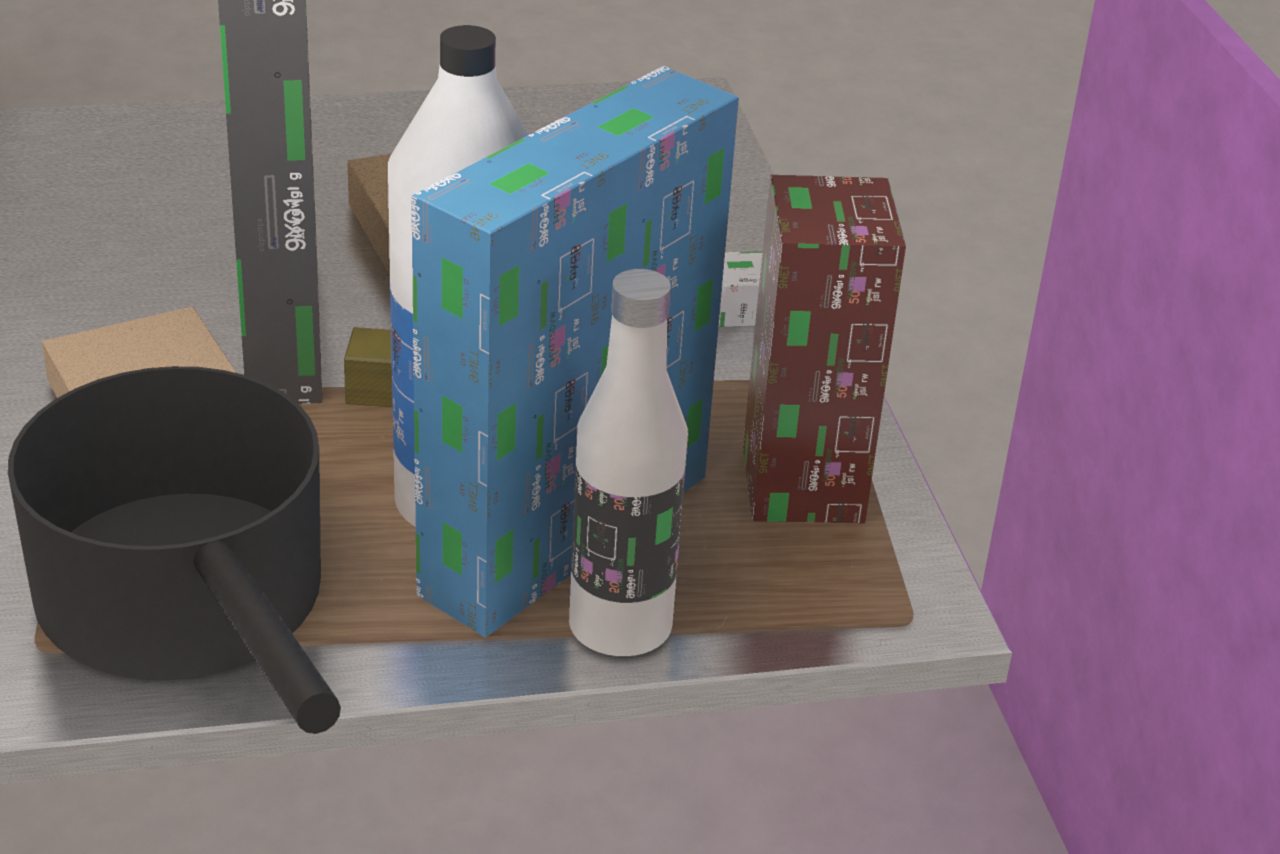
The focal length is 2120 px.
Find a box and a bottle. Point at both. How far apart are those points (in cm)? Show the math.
Box: pixel (821, 346), depth ≈ 123.7 cm
Bottle: pixel (629, 481), depth ≈ 113.4 cm
Difference in the image plane ≈ 13.5 cm
Depth difference = 123.7 − 113.4 = 10.3 cm
Distance = √(difference in the image plane² + depth difference²) = √(13.5² + 10.3²) = 17.0 cm
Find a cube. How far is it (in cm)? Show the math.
Location: (368, 368)
Edges: (367, 328), (368, 405)
Size in the image = √((368 − 367)² + (405 − 328)²) = 77 px
Real size ≈ 5.1 cm
Distance = focal length × real size / size in the image = 2120 × 5.1 / 77 = 140.4 cm
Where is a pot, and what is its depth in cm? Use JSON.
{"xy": [172, 490], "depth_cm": 129.7}
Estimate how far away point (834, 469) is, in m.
1.29
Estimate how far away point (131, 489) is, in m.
1.29
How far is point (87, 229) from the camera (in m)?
1.55
